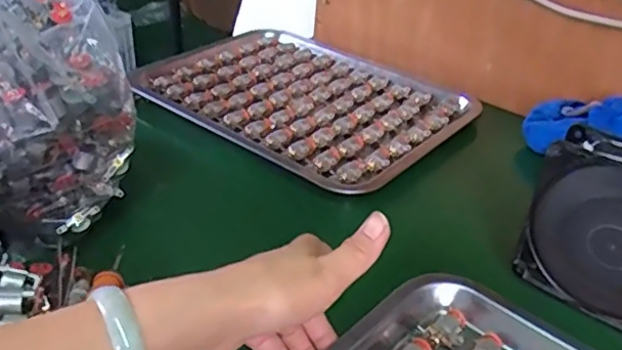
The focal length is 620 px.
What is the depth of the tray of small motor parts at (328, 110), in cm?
71.1
